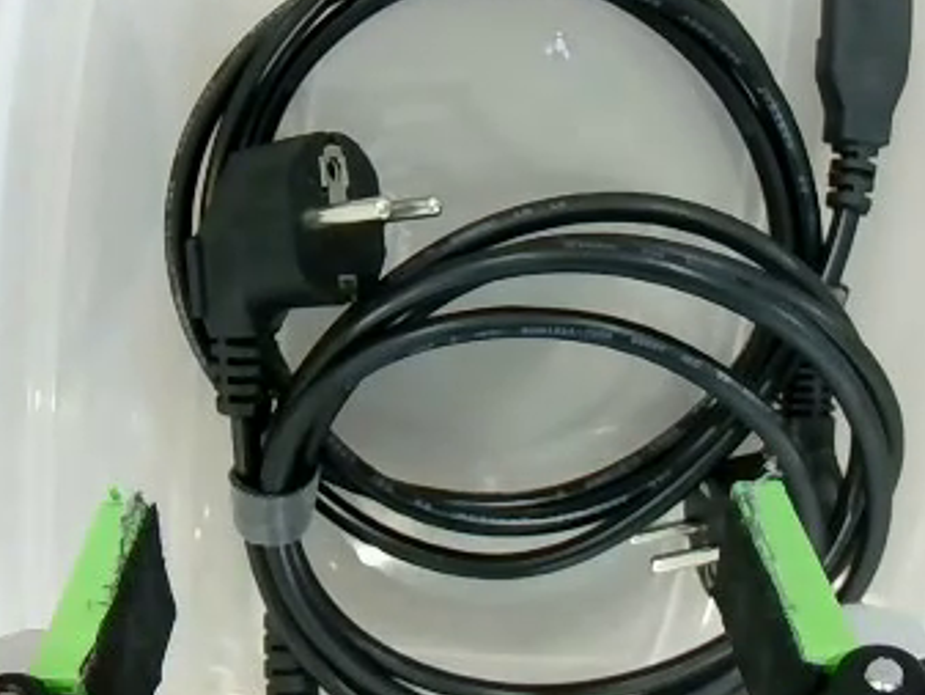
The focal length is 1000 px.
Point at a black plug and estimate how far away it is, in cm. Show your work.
Pixel: (292, 234)
Opposite edges: (212, 195), (328, 304)
Span in pixels = sqrt((328 - 212)^2 + (304 - 195)^2) = 159 px
Physical span ≈ 3.4 cm
Distance from the camera = focal length * physical span / span in pixels = 1000 * 3.4 / 159 = 21.4 cm
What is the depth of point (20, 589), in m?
0.161
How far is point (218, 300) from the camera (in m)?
0.212
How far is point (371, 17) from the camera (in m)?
0.234
